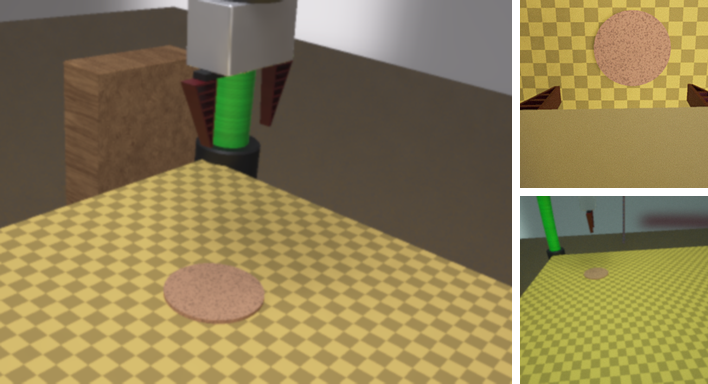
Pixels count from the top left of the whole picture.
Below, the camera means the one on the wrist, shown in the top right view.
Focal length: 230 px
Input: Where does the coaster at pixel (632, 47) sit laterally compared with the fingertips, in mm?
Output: 11 millimeters to the right
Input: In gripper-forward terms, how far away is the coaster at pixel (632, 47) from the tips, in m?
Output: ~0.150 meters
